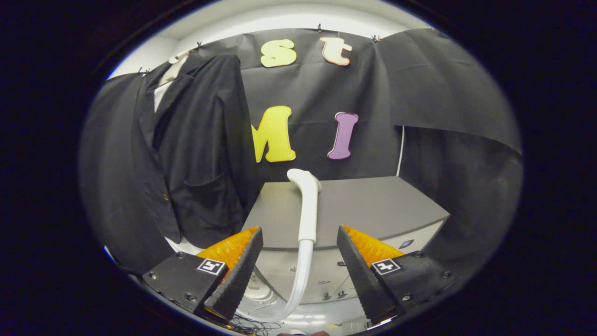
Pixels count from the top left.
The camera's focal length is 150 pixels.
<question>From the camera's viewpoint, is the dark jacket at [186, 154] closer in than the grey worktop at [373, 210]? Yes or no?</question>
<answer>Yes.</answer>
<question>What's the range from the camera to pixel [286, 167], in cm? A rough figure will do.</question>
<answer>82 cm.</answer>
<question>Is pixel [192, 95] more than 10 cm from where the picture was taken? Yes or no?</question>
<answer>Yes.</answer>
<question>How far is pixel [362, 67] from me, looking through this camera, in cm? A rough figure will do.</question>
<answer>62 cm.</answer>
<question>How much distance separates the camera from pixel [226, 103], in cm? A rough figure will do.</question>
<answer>27 cm.</answer>
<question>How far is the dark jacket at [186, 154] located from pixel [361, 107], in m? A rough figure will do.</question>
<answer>0.85 m.</answer>
